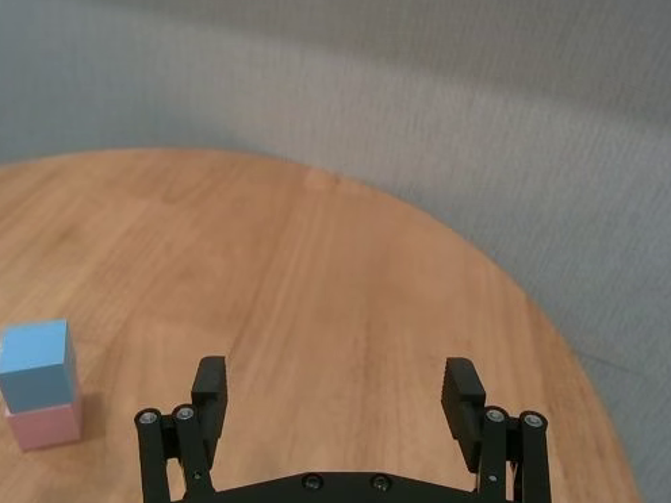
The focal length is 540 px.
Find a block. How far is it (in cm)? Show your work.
Pixel: (37, 377)
Endpoints: (27, 325), (42, 407)
Span in pixels = sqrt((42 - 27)^2 + (407 - 325)^2) = 83 px
Real span: about 4.1 cm
Distance = focal length * real span / span in pixels = 540 * 4.1 / 83 = 26.7 cm
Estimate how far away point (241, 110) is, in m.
0.55
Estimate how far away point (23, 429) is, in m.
0.27
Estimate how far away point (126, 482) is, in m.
0.27
